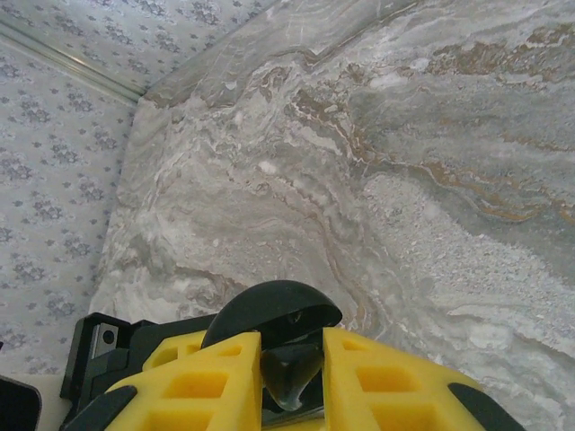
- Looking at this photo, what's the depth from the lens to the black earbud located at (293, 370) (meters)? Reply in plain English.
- The black earbud located at (293, 370) lies at roughly 0.087 meters from the camera.
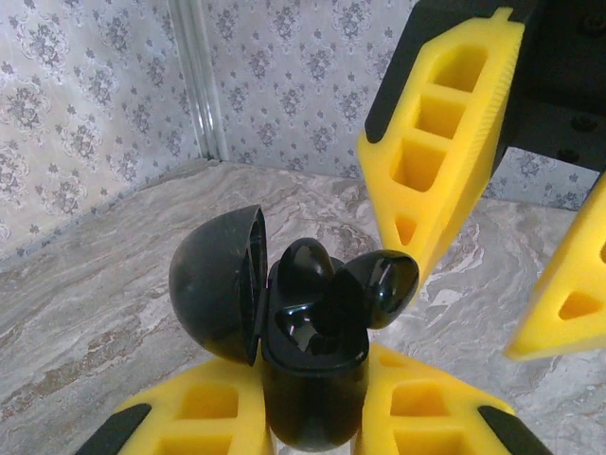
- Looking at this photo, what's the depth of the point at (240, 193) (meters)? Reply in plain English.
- The point at (240, 193) lies at roughly 0.585 meters from the camera.
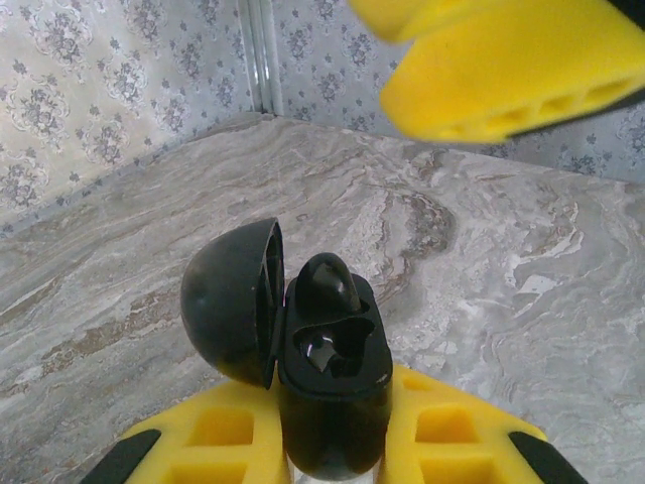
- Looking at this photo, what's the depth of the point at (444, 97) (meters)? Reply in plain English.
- The point at (444, 97) lies at roughly 0.089 meters from the camera.
